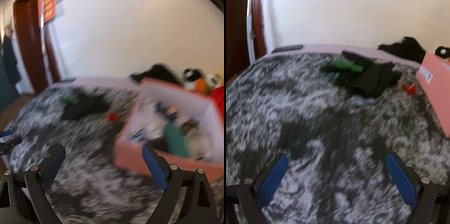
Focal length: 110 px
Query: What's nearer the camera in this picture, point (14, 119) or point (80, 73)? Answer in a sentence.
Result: Of point (14, 119) and point (80, 73), nearest the camera position is point (14, 119).
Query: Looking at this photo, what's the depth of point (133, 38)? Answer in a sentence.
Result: The range from the camera to point (133, 38) is 23.2 inches.
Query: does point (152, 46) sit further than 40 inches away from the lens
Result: no
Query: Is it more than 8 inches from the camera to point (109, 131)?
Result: yes
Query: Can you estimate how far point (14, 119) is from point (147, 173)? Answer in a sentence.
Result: The distance of point (147, 173) from point (14, 119) is about 30.7 inches.
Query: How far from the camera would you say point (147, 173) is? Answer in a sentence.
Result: The distance from the camera to point (147, 173) comes out to 9.7 inches.
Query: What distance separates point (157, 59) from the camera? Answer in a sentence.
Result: The range from the camera to point (157, 59) is 24.3 inches.
